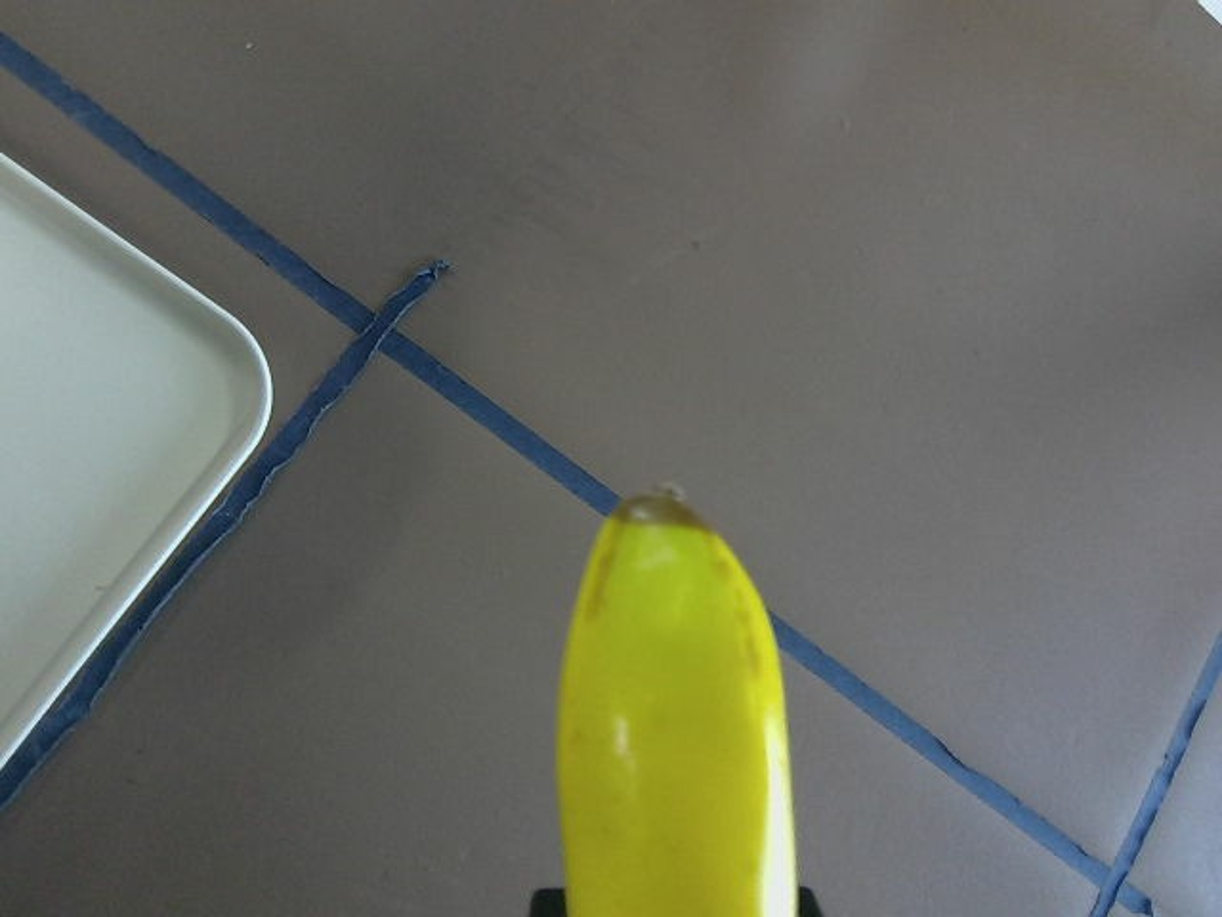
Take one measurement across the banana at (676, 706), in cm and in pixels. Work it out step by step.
Physical size ≈ 3.9 cm
Endpoints: (560, 713), (783, 701)
Apparent size = √((783 - 560)² + (713 - 701)²) = 223 px
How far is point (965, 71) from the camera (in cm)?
41.5
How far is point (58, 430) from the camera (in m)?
0.298
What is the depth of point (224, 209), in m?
0.322
